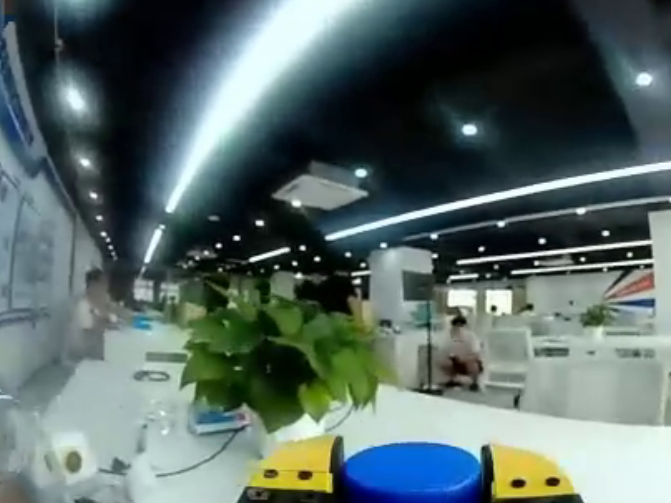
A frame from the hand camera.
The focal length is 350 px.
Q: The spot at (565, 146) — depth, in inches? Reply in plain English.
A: From where the picture was taken, the spot at (565, 146) is about 109.7 in away.
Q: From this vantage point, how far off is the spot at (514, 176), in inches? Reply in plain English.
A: From where the picture was taken, the spot at (514, 176) is about 136.6 in away.
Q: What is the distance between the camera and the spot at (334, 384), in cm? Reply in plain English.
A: From where the picture was taken, the spot at (334, 384) is about 49.5 cm away.
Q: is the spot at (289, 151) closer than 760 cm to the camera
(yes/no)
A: yes
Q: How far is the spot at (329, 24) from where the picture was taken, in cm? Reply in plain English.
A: From the lens, the spot at (329, 24) is about 204.8 cm away.
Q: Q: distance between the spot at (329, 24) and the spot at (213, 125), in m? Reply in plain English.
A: Measured in 3D, the distance from the spot at (329, 24) to the spot at (213, 125) is 1.579 m.
